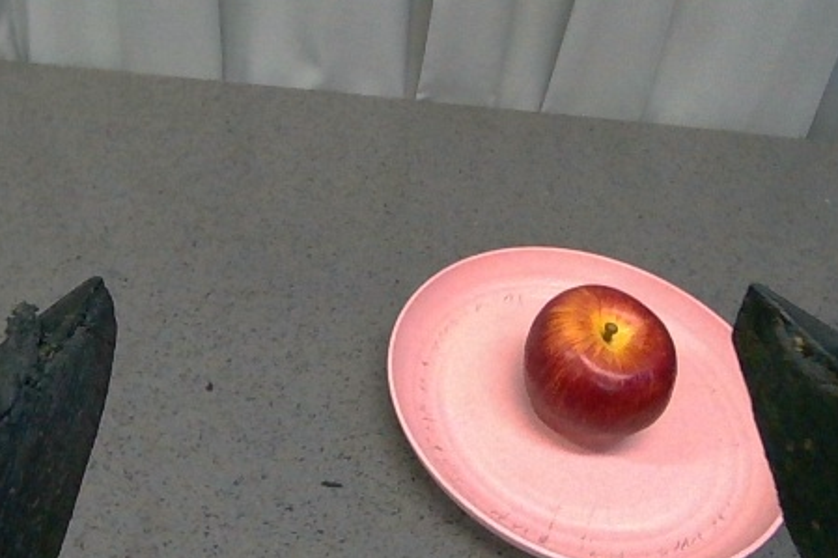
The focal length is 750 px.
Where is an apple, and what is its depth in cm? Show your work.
Pixel: (601, 362)
Endpoints: (563, 436), (632, 297)
Span in pixels = sqrt((632 - 563)^2 + (436 - 297)^2) = 155 px
Actual span: about 8.4 cm
Depth = focal length * actual span / span in pixels = 750 * 8.4 / 155 = 40.6 cm
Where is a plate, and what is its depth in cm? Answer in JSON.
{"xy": [672, 504], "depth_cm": 38.2}
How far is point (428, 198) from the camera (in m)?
0.611
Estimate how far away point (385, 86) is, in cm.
75.2
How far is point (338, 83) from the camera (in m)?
0.758
